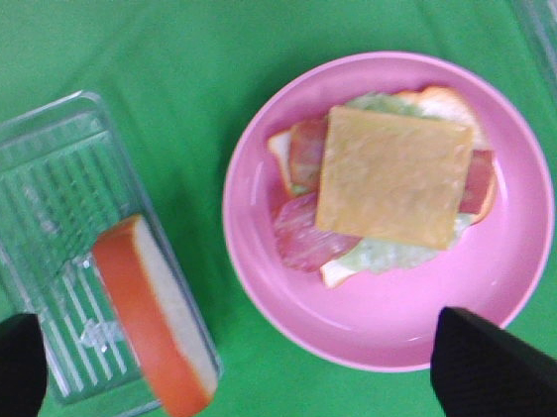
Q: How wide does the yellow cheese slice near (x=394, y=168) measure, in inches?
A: 3.4
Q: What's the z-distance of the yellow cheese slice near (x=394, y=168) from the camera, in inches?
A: 12.1
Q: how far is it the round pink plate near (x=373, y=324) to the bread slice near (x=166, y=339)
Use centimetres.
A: 18.0
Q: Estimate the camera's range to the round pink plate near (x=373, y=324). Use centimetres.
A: 33.8
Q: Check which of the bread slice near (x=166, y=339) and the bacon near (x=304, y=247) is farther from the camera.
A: bacon
